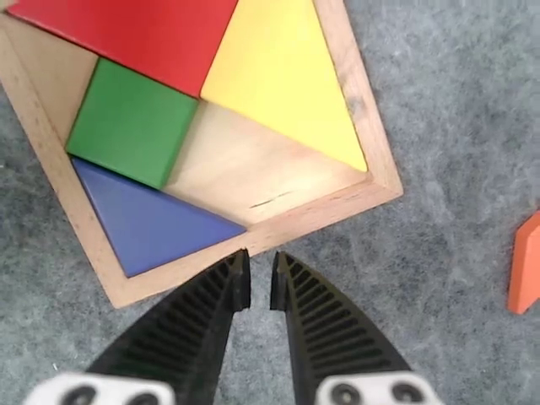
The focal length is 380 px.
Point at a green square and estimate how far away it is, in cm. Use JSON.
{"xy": [133, 120], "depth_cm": 13.5}
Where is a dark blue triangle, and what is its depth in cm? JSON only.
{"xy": [153, 228], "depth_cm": 14.2}
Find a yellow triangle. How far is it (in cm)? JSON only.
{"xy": [272, 73], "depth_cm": 13.8}
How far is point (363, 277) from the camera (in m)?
0.162
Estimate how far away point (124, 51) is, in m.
0.131
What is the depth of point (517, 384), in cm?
17.6
